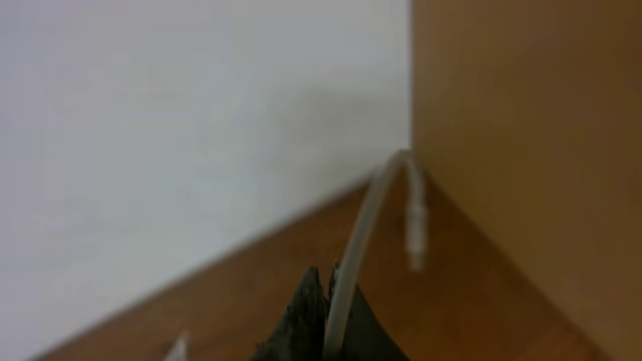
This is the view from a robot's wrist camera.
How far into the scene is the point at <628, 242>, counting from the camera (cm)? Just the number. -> 22.9
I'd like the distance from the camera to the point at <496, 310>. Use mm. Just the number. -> 334
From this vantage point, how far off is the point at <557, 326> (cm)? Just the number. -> 31.6
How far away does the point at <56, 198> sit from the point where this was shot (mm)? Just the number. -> 271
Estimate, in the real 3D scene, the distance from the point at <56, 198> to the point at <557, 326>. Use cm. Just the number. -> 47.4
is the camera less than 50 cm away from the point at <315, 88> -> Yes
